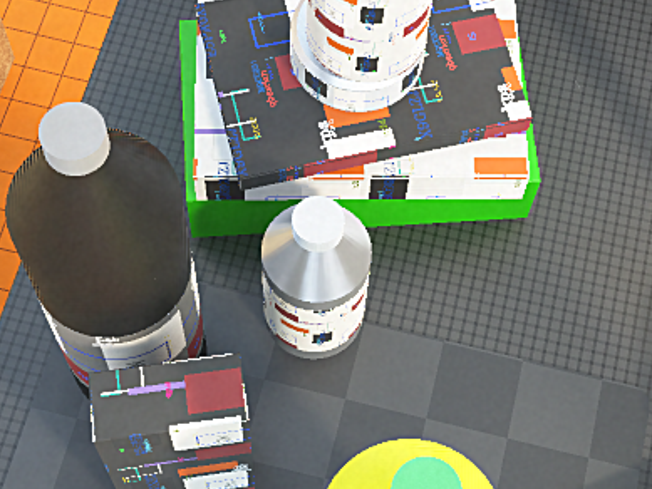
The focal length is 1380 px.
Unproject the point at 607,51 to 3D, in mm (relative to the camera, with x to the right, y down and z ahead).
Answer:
(211, -145, 1024)

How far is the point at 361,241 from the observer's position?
2.722ft

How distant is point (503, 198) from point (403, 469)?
1.196 feet

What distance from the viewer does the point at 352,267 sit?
0.822m

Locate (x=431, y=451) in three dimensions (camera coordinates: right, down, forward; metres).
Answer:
(0.049, 0.096, 0.640)

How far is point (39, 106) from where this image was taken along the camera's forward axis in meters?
1.672

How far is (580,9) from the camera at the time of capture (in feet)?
3.407

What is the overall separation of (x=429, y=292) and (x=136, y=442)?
27.3cm

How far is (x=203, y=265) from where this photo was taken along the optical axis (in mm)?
947

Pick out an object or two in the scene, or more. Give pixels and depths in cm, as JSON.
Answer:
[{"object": "book", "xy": [329, 138], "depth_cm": 86.5}, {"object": "bottle", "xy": [315, 277], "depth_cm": 81.5}]

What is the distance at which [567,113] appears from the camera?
3.288 feet

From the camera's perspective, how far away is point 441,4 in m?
0.907

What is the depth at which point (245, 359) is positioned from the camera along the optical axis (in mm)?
919
